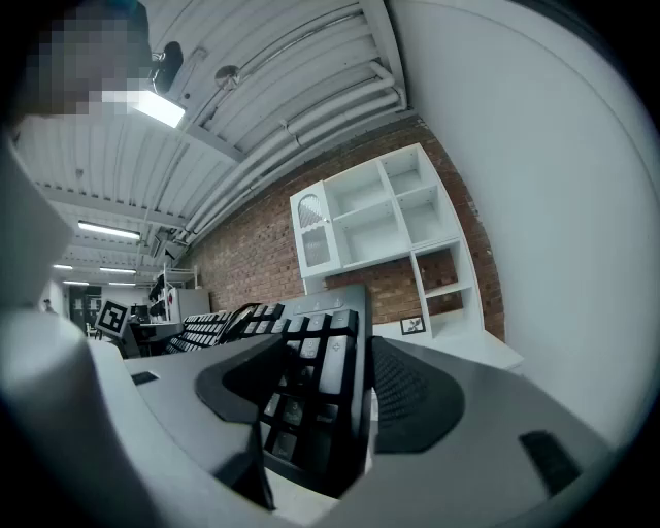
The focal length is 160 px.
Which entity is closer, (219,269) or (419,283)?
(419,283)

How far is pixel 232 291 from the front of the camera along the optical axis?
6.149 ft

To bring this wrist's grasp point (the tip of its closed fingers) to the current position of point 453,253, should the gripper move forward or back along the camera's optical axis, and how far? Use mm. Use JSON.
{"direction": "forward", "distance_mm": 713}

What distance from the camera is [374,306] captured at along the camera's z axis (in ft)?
3.681

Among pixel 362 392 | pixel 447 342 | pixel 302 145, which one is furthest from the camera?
pixel 302 145

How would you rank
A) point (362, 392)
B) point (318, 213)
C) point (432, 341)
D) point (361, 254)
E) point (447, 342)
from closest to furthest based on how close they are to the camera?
point (362, 392) < point (447, 342) < point (432, 341) < point (318, 213) < point (361, 254)

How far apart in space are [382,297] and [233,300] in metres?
1.858

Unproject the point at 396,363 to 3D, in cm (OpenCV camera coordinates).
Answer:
(3.2, 5.1, 6.6)

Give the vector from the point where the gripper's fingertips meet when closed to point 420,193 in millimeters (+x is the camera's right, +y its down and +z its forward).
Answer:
(533, -453, 703)

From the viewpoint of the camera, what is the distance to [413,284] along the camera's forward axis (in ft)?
3.362

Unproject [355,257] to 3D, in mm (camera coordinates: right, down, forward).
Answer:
(177, -26, 1151)

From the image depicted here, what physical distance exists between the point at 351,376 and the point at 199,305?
2779 mm

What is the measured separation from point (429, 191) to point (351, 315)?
1.004 m

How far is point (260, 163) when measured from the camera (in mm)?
1530

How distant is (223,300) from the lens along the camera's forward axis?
196.5 centimetres

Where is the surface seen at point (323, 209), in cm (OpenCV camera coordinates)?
(-5.5, -34.0, 101.1)

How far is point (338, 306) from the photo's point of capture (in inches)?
4.48

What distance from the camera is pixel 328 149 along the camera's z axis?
144.3 cm

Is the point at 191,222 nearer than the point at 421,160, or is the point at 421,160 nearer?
the point at 421,160

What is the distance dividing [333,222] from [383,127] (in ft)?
3.853

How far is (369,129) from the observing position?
1259 mm

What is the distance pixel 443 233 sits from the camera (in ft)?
2.921

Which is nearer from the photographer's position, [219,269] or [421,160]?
[421,160]

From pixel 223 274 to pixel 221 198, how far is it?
109.0cm

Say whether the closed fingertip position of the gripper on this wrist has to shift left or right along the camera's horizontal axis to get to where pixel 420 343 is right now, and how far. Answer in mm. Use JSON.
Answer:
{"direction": "right", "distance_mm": 482}

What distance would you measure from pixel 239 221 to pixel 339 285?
168.6cm

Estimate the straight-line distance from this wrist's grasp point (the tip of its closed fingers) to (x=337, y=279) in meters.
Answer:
1.168
